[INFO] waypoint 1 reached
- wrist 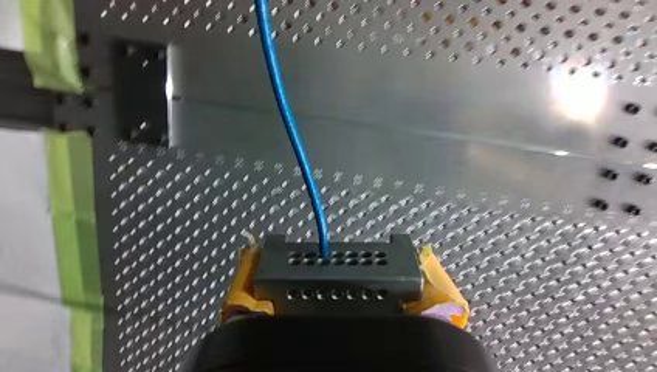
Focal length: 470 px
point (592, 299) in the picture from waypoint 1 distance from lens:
47.0 cm
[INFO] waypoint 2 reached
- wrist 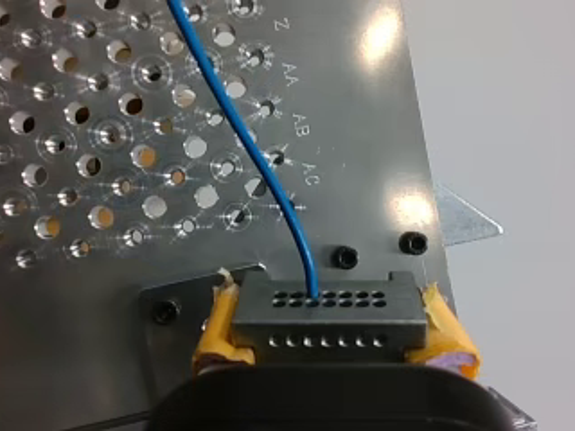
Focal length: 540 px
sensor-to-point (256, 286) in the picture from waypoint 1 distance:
12.0 cm
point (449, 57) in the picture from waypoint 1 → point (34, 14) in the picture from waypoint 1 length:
38.4 cm
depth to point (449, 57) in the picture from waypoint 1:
41.0 cm
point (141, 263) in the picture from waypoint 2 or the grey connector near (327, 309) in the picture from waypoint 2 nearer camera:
the grey connector near (327, 309) in the picture from waypoint 2
